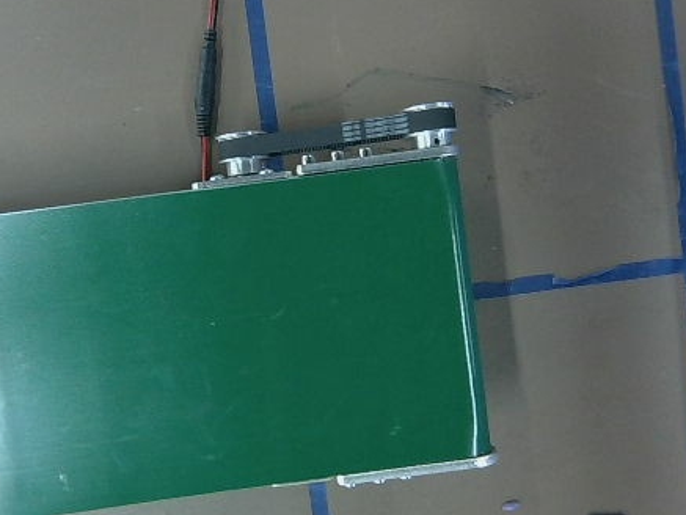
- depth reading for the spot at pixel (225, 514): 429 mm.
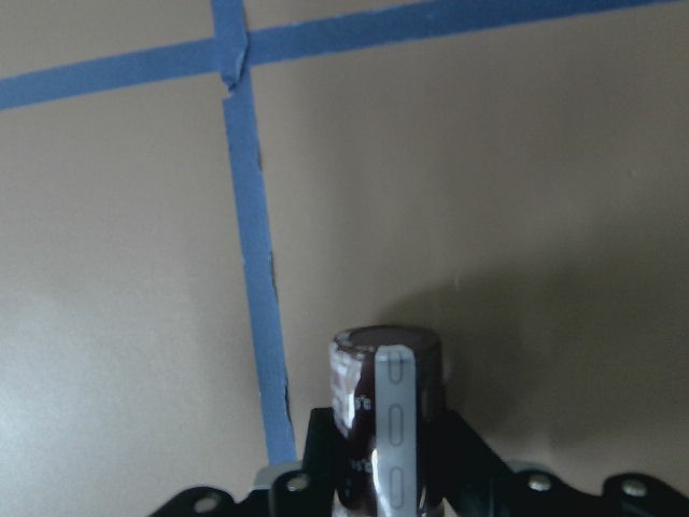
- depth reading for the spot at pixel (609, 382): 140 mm.
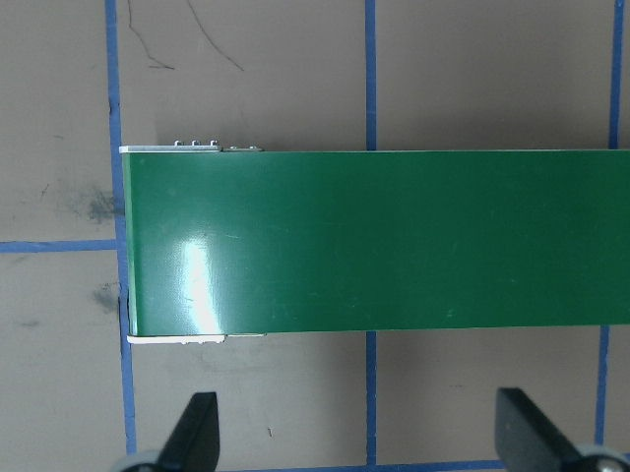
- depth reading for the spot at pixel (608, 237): 394 mm.
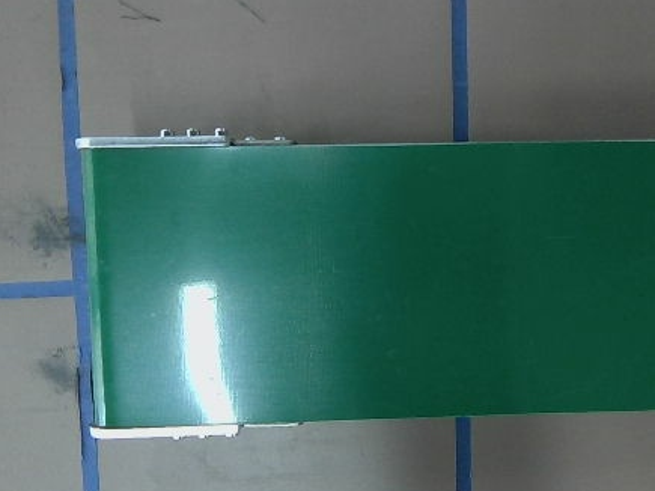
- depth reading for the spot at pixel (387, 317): 381 mm.
